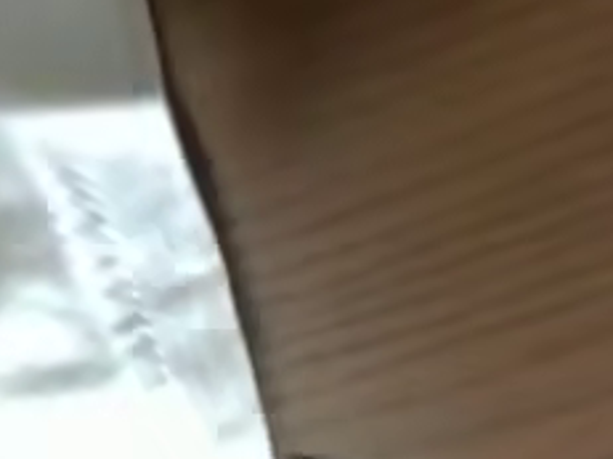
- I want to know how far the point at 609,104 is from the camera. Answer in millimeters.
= 142
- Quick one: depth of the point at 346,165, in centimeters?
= 13.4
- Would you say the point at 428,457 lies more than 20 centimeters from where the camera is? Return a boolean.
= false
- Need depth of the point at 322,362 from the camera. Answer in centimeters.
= 15.1
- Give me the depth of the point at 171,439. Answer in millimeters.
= 149
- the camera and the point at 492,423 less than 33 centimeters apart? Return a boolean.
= true
